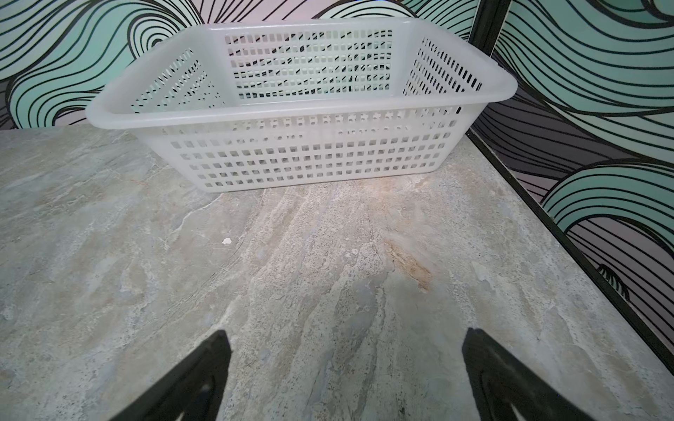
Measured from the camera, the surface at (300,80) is 38 cm away.
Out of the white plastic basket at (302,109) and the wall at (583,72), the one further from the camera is the wall.
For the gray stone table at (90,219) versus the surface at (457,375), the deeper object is the gray stone table at (90,219).
